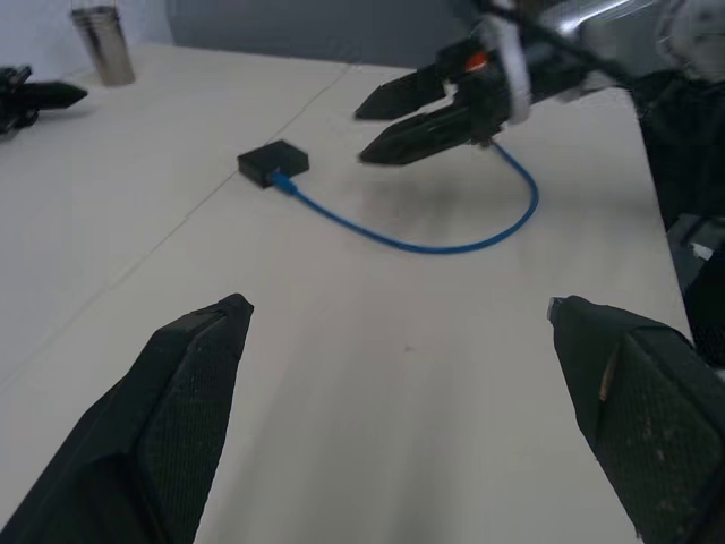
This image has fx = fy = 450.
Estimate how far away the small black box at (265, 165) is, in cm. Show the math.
Real size ≈ 5.9 cm
Opposite edges: (243, 175), (301, 152)
Size in pixels = √((301 - 243)² + (175 - 152)²) = 62 px
Depth = focal length × real size / size in pixels = 450 × 5.9 / 62 = 42.8 cm
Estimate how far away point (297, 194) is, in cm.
38.5
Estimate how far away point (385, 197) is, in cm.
38.3
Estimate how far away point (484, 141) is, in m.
0.298
